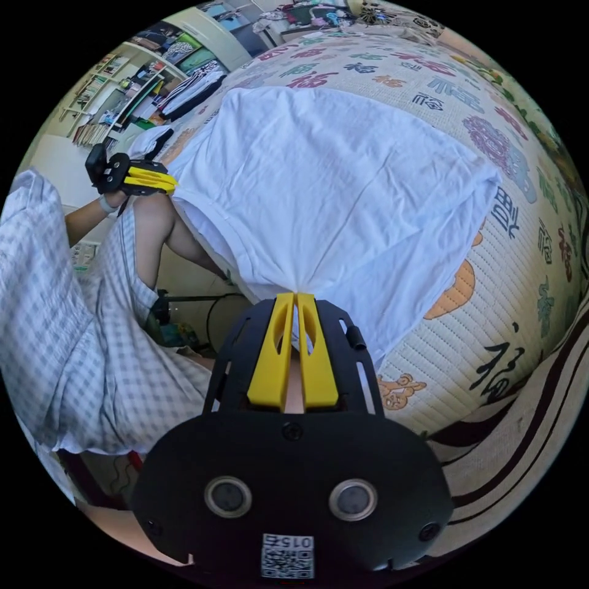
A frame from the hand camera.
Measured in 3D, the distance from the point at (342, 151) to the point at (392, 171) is 63 mm.
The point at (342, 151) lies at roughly 156 mm from the camera.
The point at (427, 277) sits 136 mm from the camera.
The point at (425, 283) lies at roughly 136 mm from the camera.
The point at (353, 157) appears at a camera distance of 152 mm.
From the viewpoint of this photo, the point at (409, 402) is 150 mm away.
